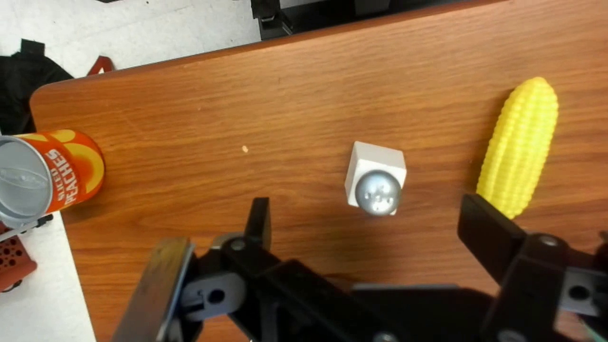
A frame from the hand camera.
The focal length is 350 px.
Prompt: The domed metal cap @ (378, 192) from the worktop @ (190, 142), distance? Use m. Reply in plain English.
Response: Straight line: 0.173 meters.

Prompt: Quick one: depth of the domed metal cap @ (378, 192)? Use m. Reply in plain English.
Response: The domed metal cap @ (378, 192) sits about 0.195 meters away.

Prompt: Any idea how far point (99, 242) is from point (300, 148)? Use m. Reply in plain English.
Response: They're about 0.214 meters apart.

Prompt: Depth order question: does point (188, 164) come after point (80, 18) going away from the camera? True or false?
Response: False

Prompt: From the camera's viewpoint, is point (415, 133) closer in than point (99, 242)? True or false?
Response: True

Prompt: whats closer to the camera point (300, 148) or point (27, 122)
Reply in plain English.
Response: Point (300, 148) is nearer.

